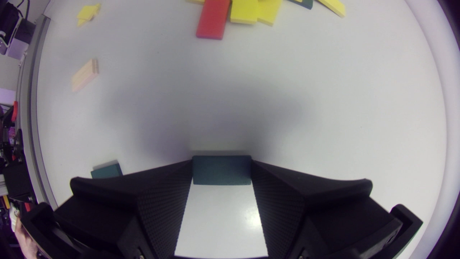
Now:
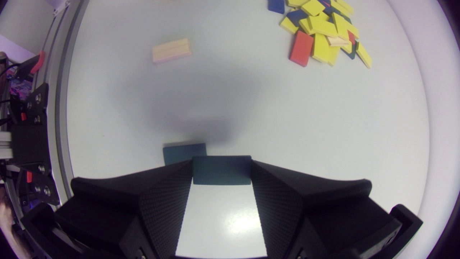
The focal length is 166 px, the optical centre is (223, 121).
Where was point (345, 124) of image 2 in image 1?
[311, 106]
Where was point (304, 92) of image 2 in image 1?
[225, 75]
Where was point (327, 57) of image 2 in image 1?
[256, 15]
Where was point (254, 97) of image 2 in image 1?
[155, 101]
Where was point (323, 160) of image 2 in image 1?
hidden
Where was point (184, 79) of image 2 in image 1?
[95, 100]
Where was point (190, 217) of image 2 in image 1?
hidden
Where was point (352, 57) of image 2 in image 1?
[308, 6]
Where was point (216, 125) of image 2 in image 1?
[123, 143]
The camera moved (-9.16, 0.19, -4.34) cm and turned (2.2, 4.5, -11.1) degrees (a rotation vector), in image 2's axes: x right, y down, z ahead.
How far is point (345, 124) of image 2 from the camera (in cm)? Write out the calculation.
In image 1: (311, 106)
Lens distortion: too large to triangulate
Estimated depth ≈ 16.5 cm
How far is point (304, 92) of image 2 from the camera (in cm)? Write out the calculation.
In image 1: (225, 75)
Lens distortion: too large to triangulate
Estimated depth ≈ 16.5 cm
